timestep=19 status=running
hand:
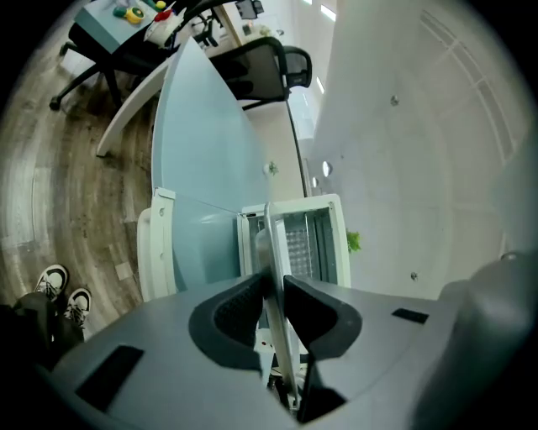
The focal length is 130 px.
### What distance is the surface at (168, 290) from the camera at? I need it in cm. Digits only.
11.1

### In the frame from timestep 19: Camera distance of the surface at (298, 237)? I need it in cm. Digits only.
50.5

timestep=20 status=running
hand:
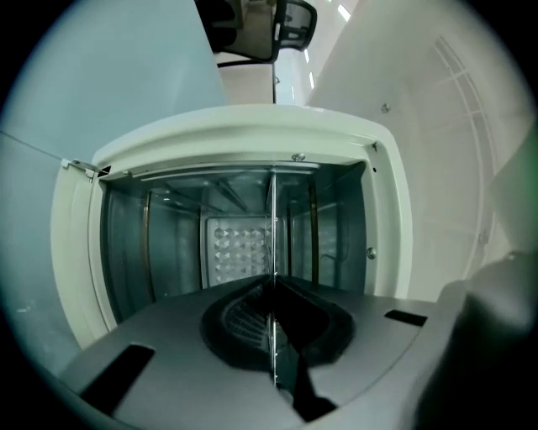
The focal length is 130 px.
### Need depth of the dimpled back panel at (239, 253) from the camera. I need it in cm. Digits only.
29.6

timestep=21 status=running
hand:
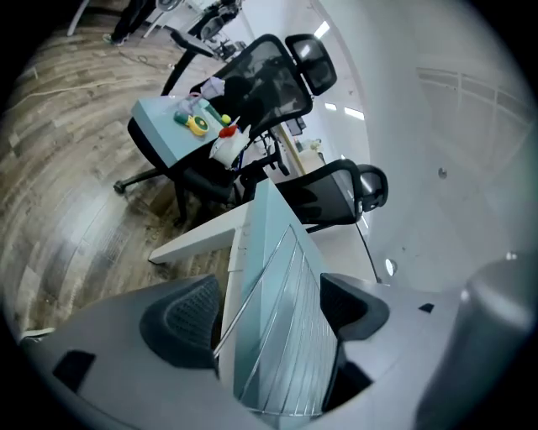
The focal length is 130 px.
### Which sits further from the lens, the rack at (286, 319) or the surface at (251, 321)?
rack at (286, 319)

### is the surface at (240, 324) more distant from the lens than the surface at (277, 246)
No.

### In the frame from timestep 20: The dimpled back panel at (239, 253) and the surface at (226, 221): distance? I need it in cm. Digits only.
8.5

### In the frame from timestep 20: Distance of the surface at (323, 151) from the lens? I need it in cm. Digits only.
6.3

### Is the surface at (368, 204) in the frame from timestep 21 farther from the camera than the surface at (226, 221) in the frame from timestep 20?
Yes.

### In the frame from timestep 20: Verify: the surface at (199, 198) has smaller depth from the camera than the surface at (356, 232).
No.

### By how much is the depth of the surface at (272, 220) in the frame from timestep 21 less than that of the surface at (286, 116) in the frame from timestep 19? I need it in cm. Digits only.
68.7

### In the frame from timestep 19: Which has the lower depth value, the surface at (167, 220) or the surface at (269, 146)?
surface at (167, 220)

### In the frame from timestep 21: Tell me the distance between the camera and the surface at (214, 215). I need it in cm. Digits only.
97.5

